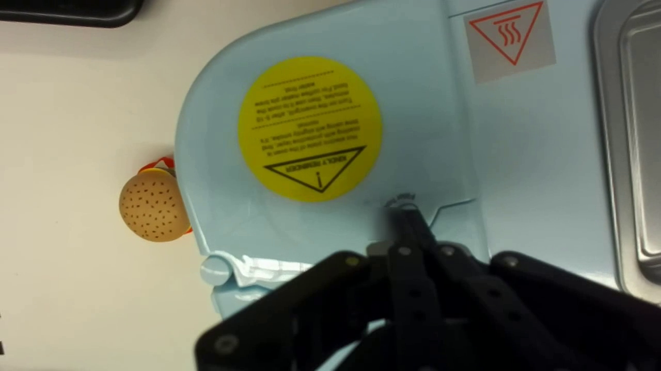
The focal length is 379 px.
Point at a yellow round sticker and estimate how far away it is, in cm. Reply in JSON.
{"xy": [309, 128], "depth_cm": 16.9}
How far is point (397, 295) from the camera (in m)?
0.097
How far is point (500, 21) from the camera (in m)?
0.161
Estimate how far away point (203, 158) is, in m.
0.176
